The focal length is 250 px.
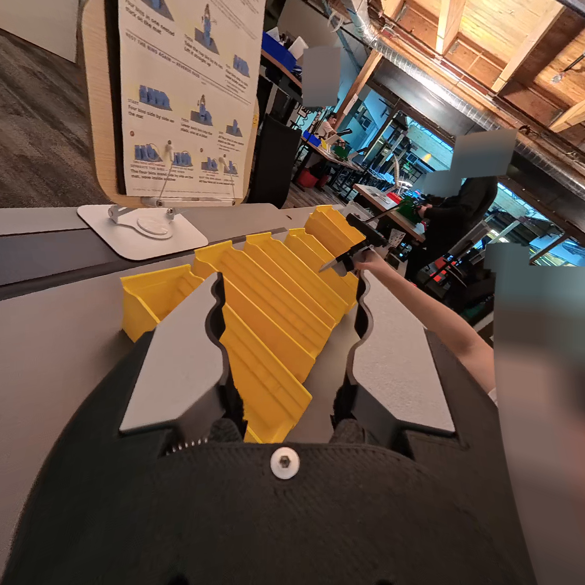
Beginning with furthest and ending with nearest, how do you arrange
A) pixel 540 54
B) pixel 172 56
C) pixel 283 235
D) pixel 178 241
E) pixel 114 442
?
pixel 540 54
pixel 283 235
pixel 178 241
pixel 172 56
pixel 114 442

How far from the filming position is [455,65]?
14.620 feet

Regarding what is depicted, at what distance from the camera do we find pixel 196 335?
0.09 m

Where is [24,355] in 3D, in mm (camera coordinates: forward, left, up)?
(287, 313, -73)

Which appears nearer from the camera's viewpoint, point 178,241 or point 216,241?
point 178,241

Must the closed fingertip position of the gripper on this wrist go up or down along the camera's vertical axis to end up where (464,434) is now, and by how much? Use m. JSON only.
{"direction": "down", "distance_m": 0.048}

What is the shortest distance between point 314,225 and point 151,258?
0.76 m

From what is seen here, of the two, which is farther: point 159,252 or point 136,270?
point 159,252

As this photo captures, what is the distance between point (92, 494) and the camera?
0.05m

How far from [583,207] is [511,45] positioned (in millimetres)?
3192

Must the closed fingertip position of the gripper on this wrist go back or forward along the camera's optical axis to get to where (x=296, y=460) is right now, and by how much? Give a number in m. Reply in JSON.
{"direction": "back", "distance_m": 0.101}

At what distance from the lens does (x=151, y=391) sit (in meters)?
0.07

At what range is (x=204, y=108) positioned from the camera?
0.42 metres

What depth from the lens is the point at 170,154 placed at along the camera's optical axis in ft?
1.28

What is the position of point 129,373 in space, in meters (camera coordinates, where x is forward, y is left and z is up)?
(0.074, 0.049, -0.024)

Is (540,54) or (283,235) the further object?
(540,54)

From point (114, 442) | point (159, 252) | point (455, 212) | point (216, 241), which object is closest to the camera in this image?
point (114, 442)

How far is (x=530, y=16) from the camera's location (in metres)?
3.25

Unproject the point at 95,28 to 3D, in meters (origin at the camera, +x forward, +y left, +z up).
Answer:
(0.270, 0.217, 0.291)

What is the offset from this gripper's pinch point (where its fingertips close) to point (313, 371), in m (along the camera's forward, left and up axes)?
(0.376, -0.046, -0.185)

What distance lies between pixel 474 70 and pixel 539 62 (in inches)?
45.56

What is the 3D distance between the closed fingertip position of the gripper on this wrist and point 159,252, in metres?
0.47

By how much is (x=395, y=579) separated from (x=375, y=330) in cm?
6.1

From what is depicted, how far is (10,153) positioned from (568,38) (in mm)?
5946

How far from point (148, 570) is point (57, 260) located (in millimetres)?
505

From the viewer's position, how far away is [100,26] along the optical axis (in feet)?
0.90

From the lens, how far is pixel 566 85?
3.77m
